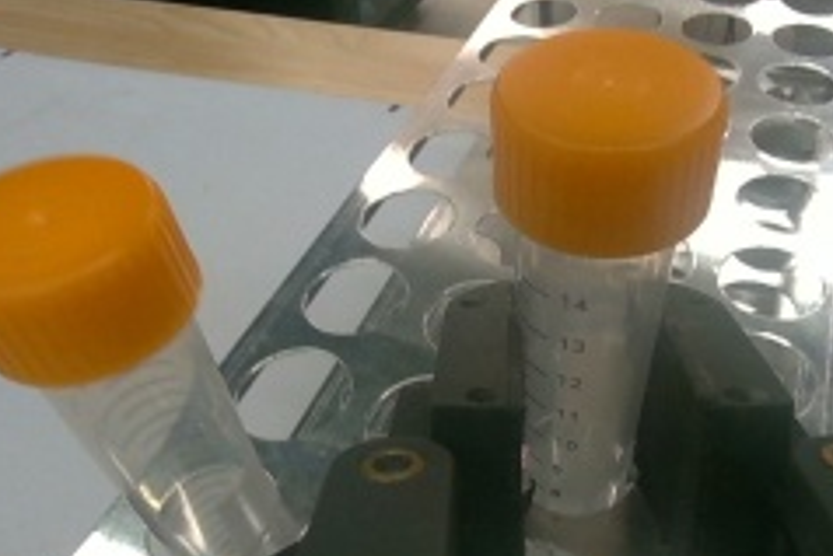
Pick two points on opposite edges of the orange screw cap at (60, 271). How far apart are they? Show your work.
Actual size ≈ 2.1 cm
Opposite edges: (11, 172), (111, 372)
Apparent size = √((111 - 11)² + (372 - 172)²) = 224 px
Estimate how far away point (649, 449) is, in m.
0.086
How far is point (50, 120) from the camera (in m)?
0.318
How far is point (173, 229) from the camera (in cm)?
7.1
